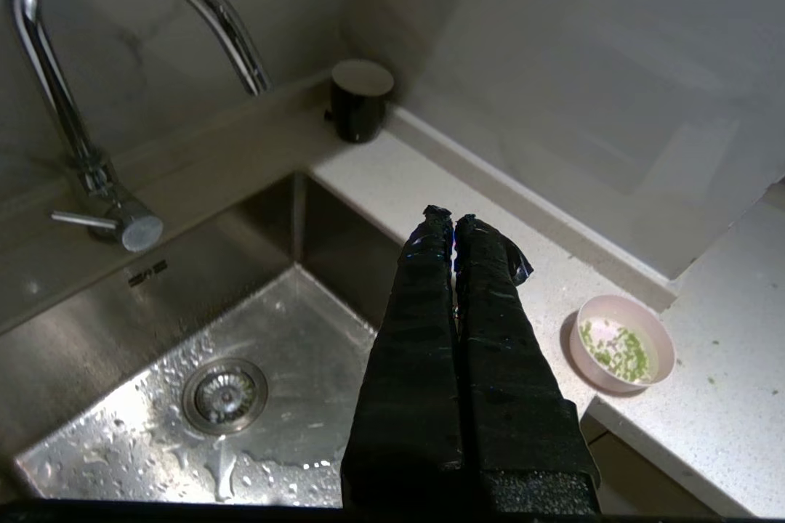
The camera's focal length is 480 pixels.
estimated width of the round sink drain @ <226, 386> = 4.6 in
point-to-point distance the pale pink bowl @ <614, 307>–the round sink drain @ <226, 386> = 21.8 in
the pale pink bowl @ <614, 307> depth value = 23.6 in
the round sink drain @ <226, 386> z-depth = 27.4 in
